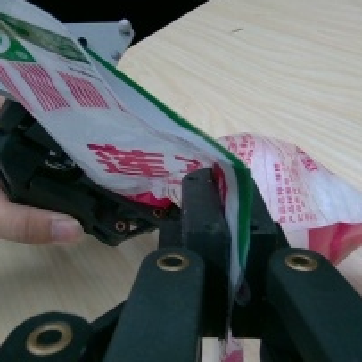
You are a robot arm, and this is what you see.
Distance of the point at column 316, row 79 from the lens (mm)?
368 mm
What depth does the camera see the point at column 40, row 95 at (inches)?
4.8 in
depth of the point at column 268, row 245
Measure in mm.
81 mm
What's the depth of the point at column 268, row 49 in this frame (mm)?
426 mm
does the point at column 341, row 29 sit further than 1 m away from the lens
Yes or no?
no
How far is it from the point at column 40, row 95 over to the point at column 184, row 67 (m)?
0.348 m
